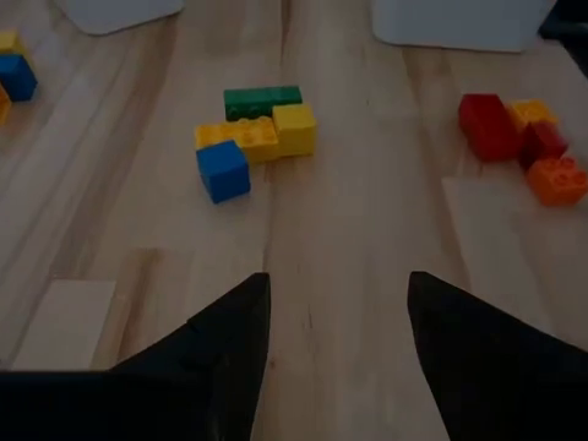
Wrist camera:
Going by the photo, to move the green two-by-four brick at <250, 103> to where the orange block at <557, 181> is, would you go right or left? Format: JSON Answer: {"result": "right"}
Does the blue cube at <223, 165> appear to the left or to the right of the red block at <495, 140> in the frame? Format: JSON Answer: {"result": "left"}
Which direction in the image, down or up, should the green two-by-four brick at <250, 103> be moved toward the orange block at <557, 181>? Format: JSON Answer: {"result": "down"}
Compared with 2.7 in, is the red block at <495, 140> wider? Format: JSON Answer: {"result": false}
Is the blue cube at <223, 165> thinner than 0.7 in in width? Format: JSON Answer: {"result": false}
